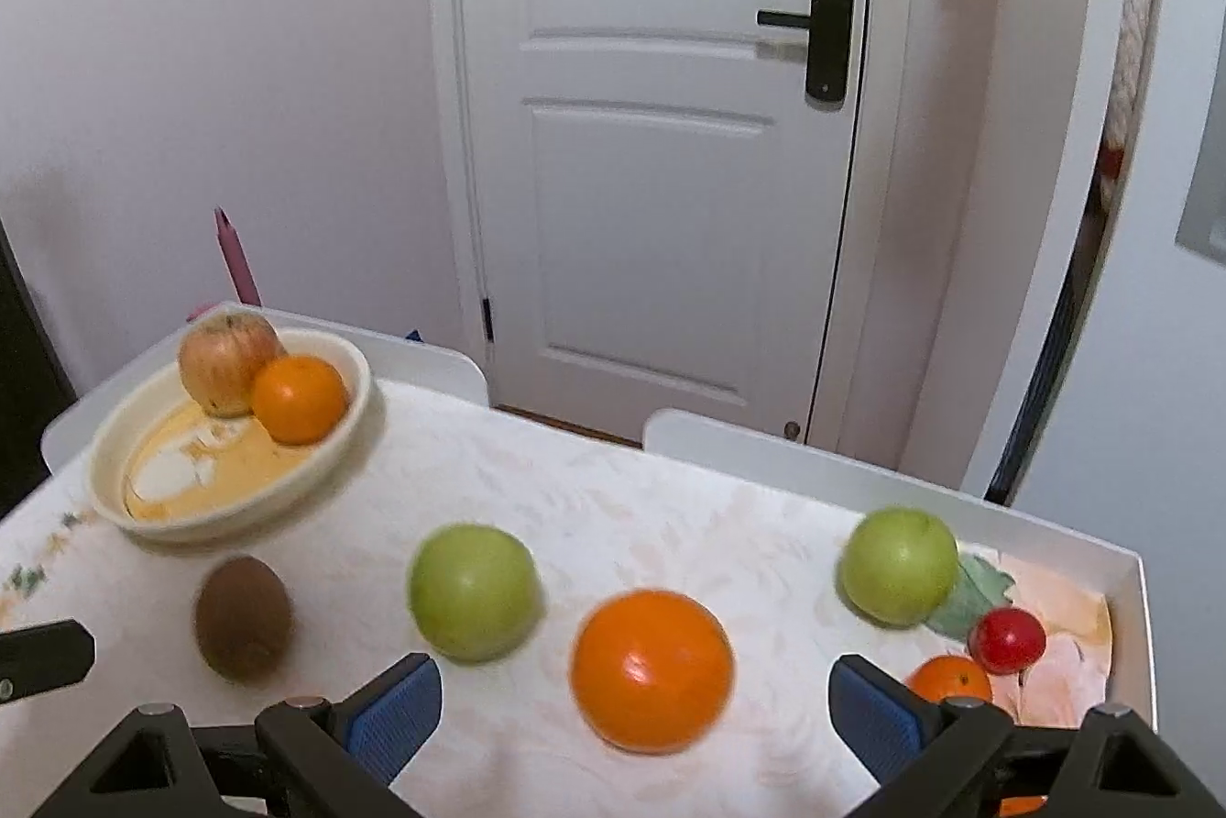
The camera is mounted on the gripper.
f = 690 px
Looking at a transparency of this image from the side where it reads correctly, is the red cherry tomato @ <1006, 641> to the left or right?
right
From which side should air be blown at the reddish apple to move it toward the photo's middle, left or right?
left
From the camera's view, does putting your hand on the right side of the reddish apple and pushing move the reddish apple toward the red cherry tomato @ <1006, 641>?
no
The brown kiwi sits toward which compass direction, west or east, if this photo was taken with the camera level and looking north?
west
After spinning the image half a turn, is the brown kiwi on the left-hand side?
no
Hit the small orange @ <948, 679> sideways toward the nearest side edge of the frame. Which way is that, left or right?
right
